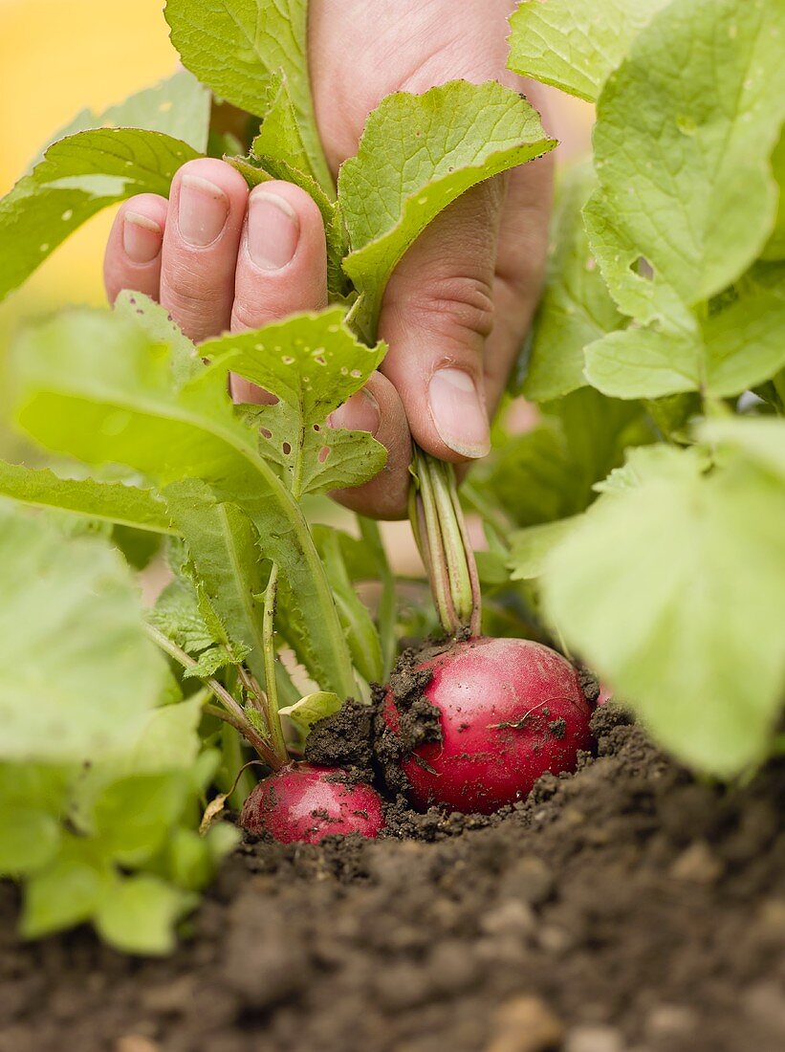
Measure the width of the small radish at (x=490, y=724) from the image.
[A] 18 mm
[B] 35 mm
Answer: [B]
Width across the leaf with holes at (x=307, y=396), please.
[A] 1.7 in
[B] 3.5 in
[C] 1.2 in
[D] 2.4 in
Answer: [C]
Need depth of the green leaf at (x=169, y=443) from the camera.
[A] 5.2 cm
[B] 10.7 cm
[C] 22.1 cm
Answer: [C]
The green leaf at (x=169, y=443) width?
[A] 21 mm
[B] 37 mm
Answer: [B]
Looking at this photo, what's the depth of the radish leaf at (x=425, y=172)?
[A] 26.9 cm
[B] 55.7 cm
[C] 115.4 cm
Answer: [A]
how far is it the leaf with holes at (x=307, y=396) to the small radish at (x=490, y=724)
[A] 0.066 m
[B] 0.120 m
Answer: [A]
